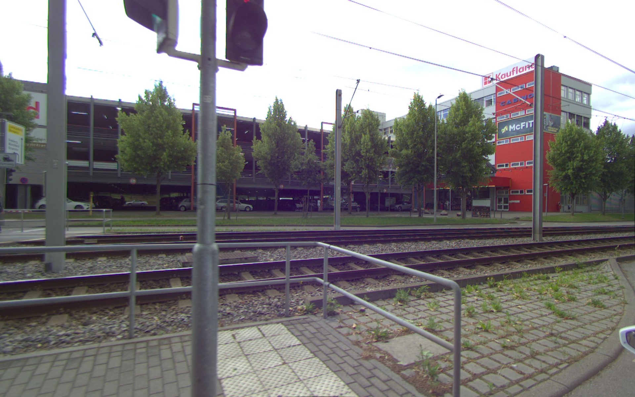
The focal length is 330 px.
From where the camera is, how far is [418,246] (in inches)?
407

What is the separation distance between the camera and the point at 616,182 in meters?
46.7

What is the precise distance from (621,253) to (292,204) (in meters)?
41.4

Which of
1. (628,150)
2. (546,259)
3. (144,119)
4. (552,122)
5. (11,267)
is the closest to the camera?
(11,267)

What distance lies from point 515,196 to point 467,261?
5646cm

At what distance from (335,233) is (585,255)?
8.54 m

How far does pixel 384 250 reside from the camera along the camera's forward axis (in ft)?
30.9

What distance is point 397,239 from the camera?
12.2 m

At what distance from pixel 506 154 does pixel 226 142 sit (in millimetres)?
51038

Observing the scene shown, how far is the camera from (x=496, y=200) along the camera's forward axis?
192ft

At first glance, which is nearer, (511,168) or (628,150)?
(628,150)

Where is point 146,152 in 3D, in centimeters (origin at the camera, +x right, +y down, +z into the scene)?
(-1366, -368, 2560)

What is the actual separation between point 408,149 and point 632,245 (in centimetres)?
2282

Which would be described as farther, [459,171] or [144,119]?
[459,171]

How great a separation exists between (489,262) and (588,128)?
183ft

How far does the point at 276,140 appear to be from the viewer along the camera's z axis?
33.7m

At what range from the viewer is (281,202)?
166ft

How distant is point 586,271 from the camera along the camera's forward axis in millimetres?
6865

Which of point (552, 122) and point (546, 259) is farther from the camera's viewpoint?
point (552, 122)

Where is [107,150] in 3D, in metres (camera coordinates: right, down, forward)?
(-24.32, -5.61, 37.33)

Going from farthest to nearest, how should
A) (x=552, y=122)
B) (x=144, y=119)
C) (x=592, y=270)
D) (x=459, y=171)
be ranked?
(x=552, y=122)
(x=459, y=171)
(x=144, y=119)
(x=592, y=270)

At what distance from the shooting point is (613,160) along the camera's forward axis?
45.5m

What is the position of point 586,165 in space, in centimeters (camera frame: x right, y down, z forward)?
(3343, -422, 4090)
